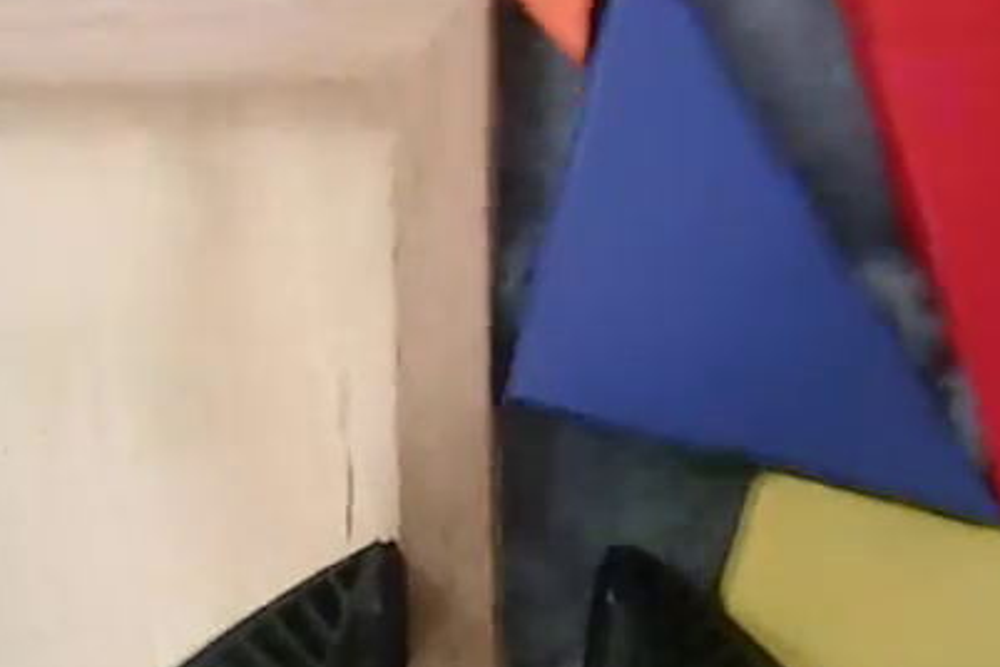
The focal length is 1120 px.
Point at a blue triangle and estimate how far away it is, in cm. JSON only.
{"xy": [715, 284], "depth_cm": 10.9}
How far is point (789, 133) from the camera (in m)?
0.11
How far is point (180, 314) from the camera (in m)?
0.13
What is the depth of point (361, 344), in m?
0.12
